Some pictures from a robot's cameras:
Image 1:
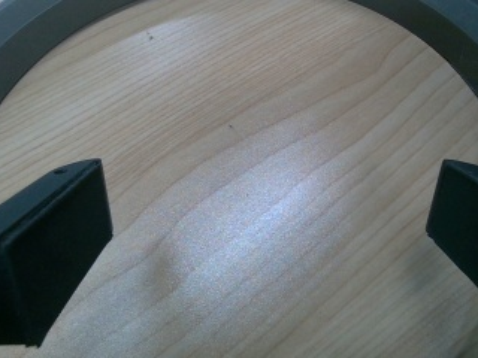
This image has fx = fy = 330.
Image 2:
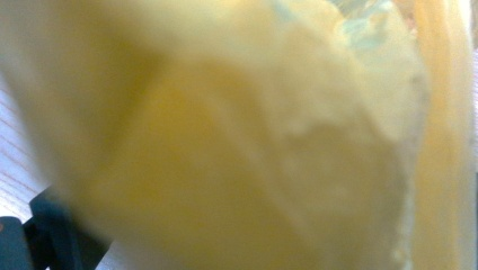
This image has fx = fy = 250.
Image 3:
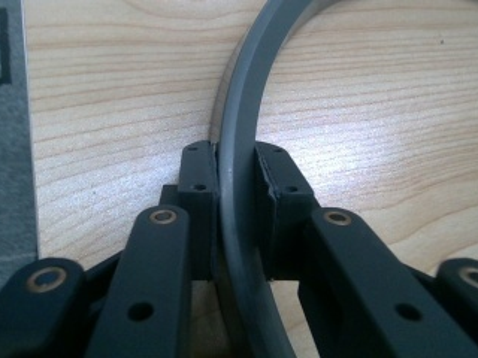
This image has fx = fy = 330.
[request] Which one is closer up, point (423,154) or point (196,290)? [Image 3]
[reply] Point (196,290).
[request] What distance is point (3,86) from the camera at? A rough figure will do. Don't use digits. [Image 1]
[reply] Fifteen centimetres.
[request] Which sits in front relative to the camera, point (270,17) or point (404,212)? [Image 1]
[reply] Point (404,212).
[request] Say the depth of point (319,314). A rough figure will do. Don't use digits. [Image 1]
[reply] Eleven centimetres.
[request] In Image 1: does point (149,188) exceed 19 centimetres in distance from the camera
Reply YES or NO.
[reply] NO.
